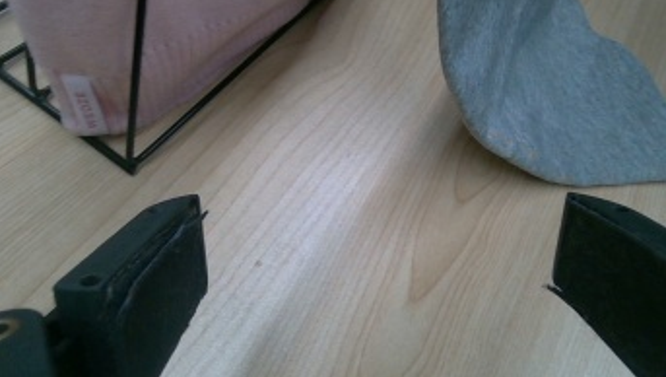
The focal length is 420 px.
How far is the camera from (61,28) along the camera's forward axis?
14.2 centimetres

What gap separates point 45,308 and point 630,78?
0.332m

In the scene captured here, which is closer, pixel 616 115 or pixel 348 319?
pixel 348 319

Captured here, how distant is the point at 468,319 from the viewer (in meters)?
0.182

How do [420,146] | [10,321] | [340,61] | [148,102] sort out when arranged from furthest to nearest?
[340,61] > [420,146] > [148,102] > [10,321]

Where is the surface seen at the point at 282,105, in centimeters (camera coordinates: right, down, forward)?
(-2.7, -4.4, 22.3)

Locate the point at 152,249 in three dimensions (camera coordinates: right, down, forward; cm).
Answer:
(-3.2, 1.1, 7.5)

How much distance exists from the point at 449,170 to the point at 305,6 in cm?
13.4

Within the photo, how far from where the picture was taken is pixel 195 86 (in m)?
0.211

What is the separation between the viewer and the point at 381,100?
233mm

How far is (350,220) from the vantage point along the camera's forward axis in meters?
0.198

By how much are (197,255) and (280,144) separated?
12.6cm

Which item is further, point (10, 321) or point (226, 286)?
point (226, 286)

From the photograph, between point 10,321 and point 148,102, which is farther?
point 148,102

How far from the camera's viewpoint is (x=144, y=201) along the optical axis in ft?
0.627

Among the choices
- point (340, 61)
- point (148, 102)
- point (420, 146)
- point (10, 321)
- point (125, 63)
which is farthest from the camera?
point (340, 61)

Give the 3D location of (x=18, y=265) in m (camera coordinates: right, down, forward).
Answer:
(-0.129, 0.032, 0.172)

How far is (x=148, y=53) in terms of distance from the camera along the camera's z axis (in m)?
0.172

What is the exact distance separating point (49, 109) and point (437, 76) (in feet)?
0.670

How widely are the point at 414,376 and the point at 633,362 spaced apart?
109 millimetres

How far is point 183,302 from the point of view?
0.281 ft

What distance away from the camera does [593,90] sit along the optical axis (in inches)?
9.82
